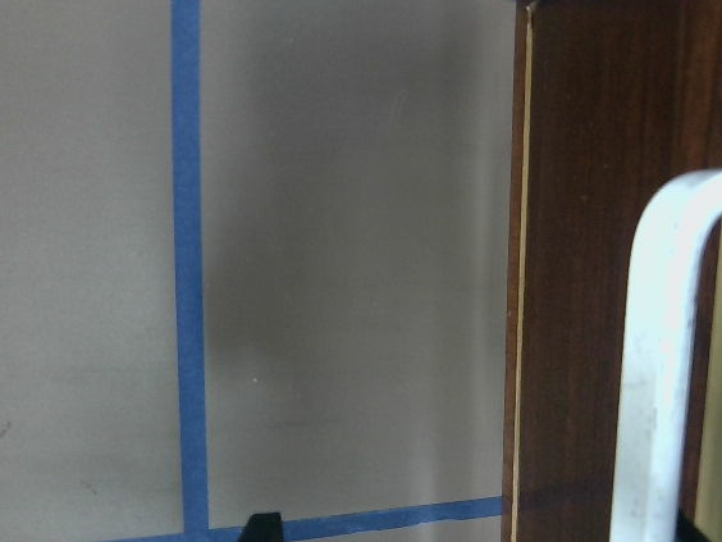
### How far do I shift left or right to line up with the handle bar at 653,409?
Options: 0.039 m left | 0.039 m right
0.039 m right

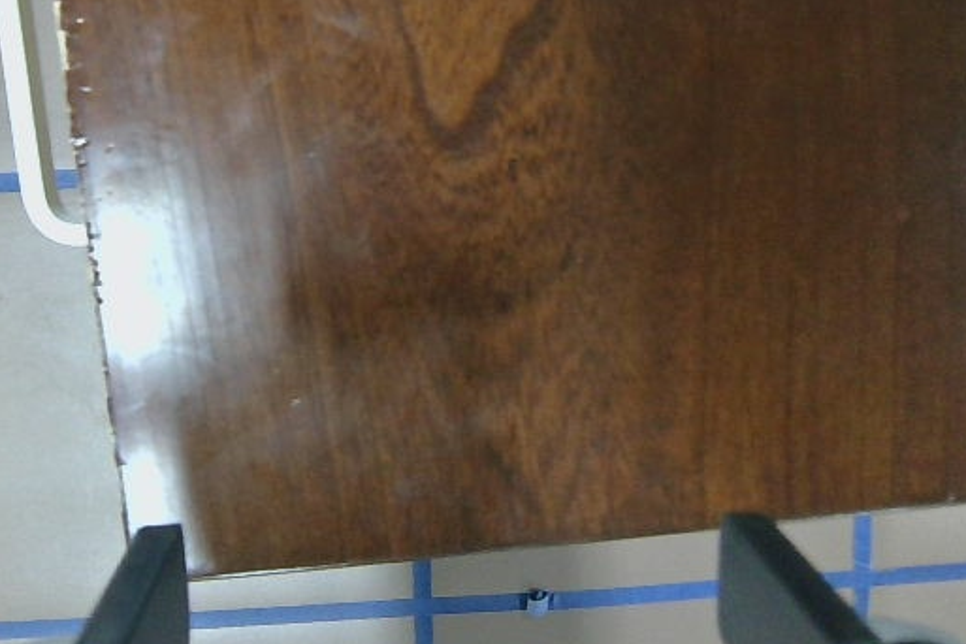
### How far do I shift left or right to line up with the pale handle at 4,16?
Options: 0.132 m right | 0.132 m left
0.132 m left

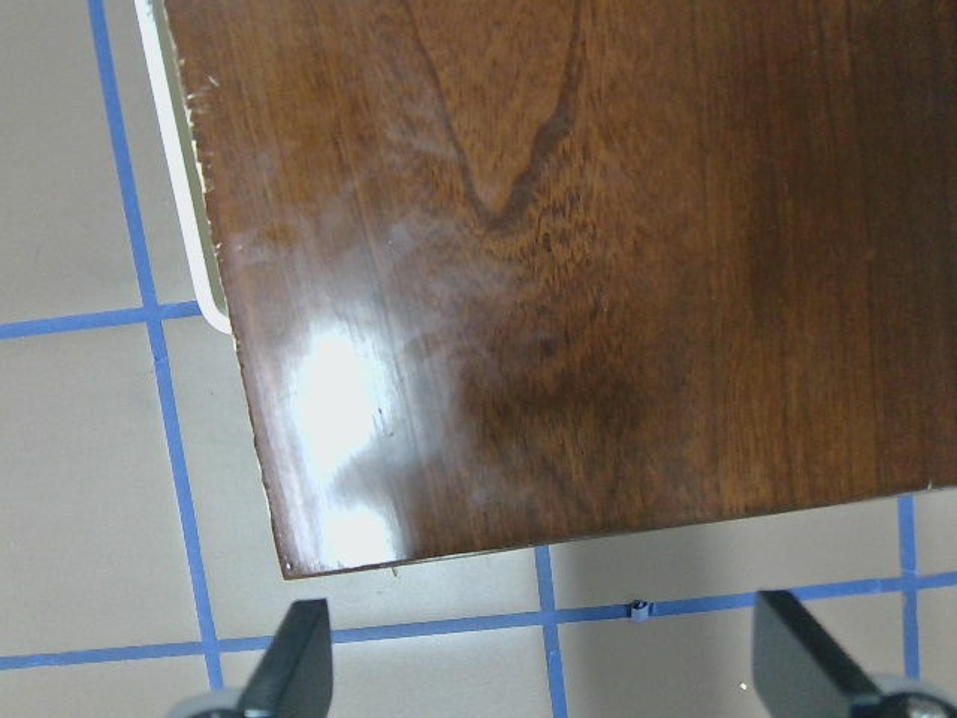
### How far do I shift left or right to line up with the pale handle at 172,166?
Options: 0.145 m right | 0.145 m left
0.145 m left

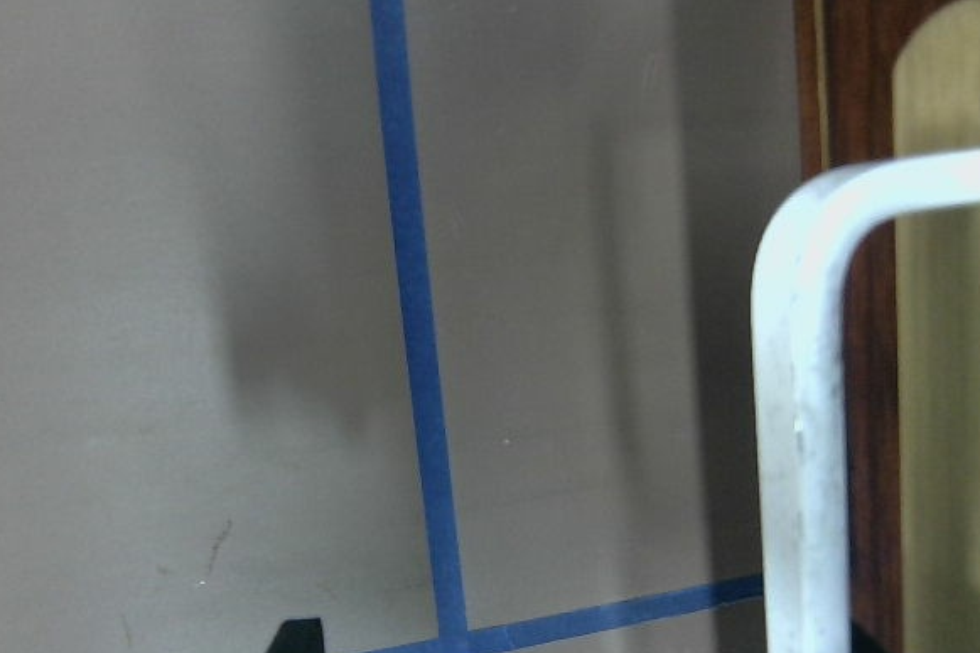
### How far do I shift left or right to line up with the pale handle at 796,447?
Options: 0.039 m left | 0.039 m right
0.039 m right

